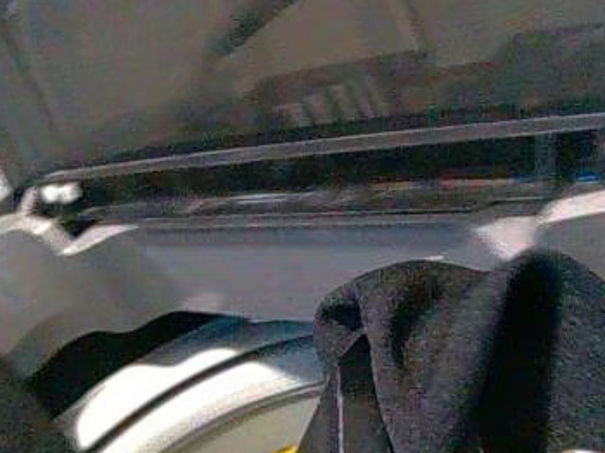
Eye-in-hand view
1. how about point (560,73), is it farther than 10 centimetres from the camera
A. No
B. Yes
B
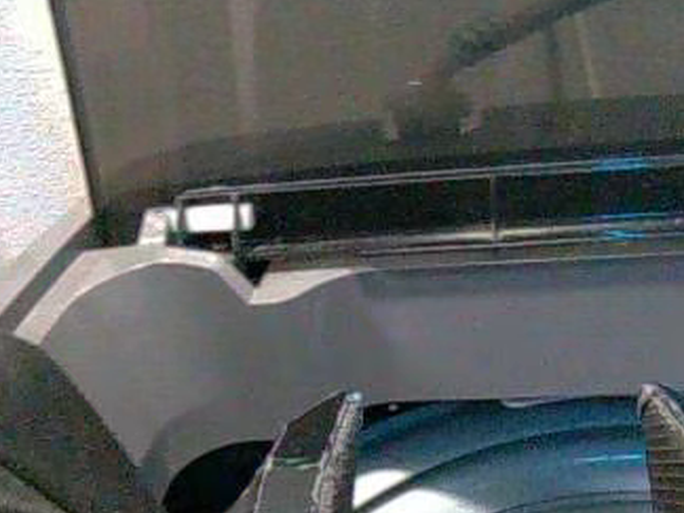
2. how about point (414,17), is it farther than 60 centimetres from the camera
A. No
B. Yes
A
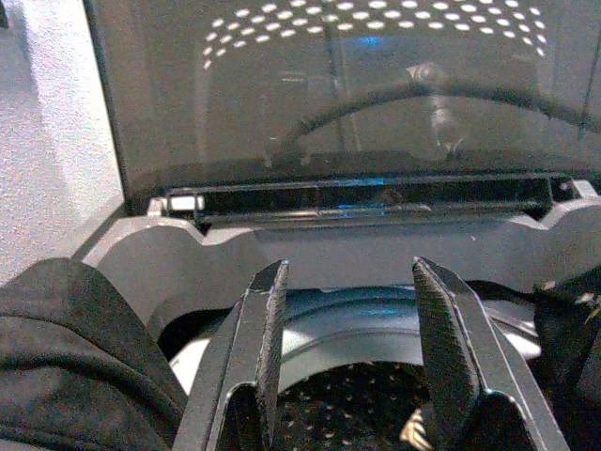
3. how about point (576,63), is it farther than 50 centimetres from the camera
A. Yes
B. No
B
